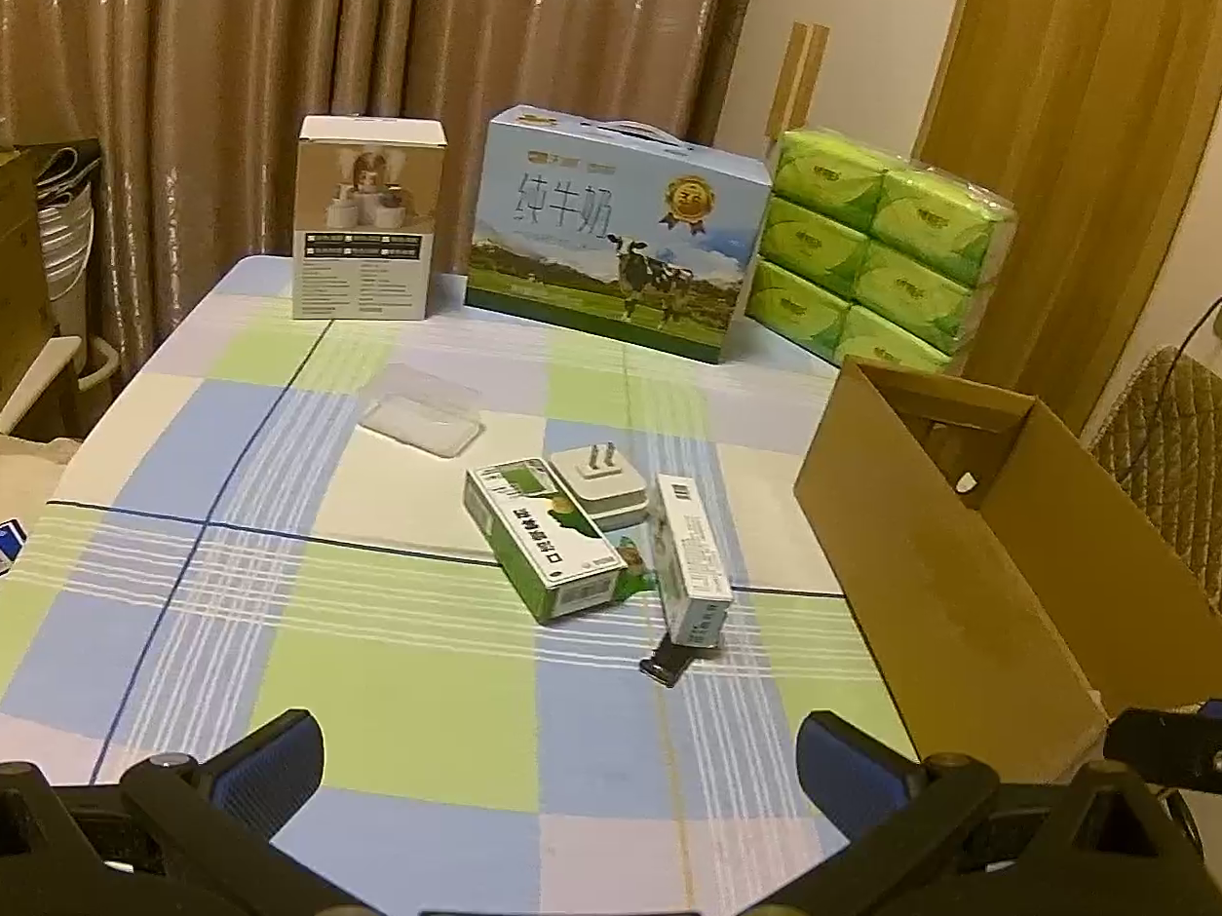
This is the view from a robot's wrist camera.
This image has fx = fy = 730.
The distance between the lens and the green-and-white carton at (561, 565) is 411 millimeters.
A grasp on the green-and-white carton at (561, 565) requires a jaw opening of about 60 millimeters.
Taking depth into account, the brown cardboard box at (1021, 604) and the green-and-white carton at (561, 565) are 249 millimeters apart.
